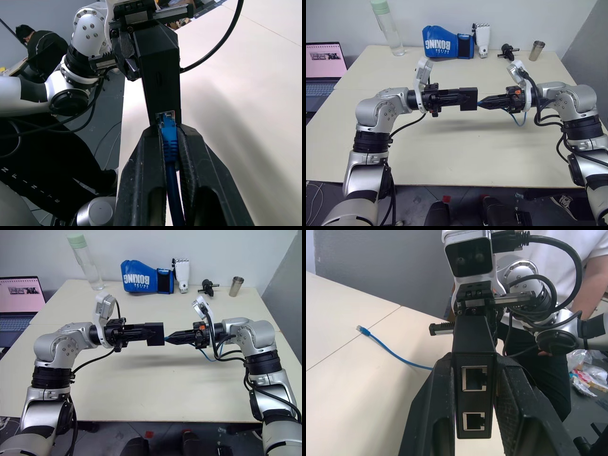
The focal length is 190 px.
1. Determine whether pixel (539, 300) or the box at pixel (473, 347) is closer to the camera.
The box at pixel (473, 347)
2. Which is farther away in this picture, pixel (561, 367) or pixel (492, 353)?
Pixel (561, 367)
3. Let me check the distance from the box at pixel (473, 347) to pixel (539, 300). I need it in centimeters. Round it. Don't use digits.
Twenty-four centimetres
